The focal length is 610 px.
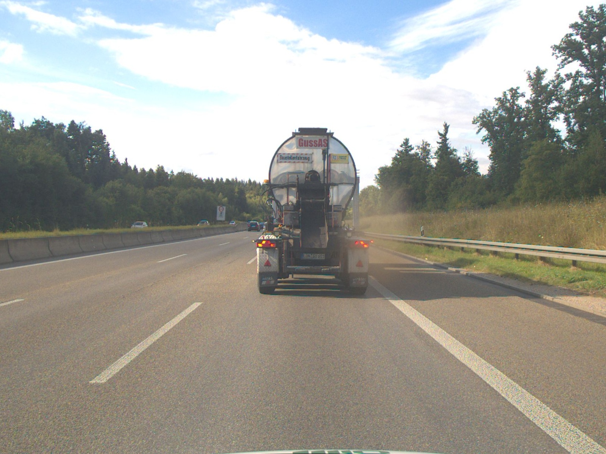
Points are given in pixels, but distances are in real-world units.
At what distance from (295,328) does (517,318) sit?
3.85m

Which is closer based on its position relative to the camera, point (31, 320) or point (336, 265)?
point (31, 320)

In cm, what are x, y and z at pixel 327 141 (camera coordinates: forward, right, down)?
(1370, 56, -183)

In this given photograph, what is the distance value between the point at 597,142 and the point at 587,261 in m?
63.8

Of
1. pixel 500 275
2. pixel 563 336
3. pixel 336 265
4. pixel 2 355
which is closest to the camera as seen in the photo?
pixel 2 355

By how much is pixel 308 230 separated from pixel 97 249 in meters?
20.6

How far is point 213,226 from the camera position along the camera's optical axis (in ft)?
249

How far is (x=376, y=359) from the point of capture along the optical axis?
696 cm

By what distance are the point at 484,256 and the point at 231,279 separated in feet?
35.7

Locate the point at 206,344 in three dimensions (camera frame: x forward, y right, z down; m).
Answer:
(7.66, -1.21, 1.40)

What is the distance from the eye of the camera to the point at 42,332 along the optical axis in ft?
28.0

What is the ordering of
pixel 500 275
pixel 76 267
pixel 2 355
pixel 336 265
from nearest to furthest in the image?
pixel 2 355 → pixel 336 265 → pixel 500 275 → pixel 76 267

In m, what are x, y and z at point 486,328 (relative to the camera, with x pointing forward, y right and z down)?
(9.18, 2.77, 1.45)

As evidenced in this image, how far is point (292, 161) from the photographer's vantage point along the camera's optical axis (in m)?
13.7

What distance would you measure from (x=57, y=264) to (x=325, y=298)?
1276cm

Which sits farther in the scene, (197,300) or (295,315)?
(197,300)

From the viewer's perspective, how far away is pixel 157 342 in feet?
25.9

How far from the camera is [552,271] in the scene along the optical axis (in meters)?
16.2

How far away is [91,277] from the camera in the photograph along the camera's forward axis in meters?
16.7

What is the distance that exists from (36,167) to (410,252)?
2143 inches

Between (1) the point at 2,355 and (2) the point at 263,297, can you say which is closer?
(1) the point at 2,355

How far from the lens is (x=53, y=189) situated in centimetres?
7774

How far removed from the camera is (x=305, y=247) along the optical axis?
507 inches
